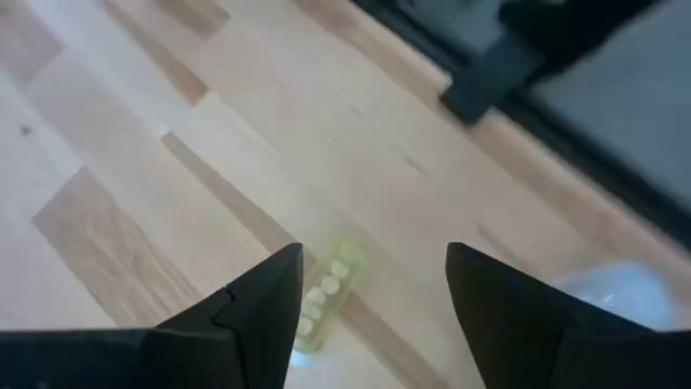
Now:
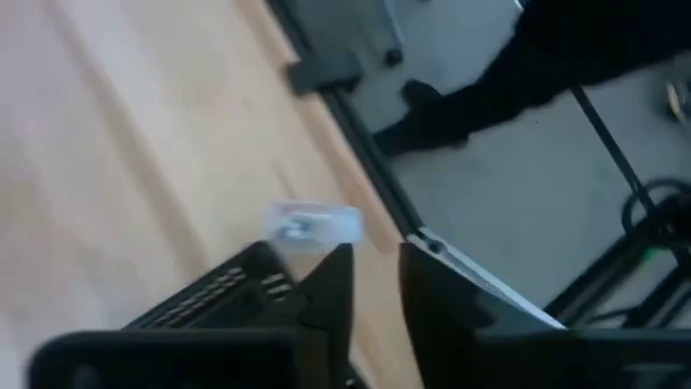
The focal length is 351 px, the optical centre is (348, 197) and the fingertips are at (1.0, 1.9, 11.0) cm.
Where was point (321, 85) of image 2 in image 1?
[494, 101]
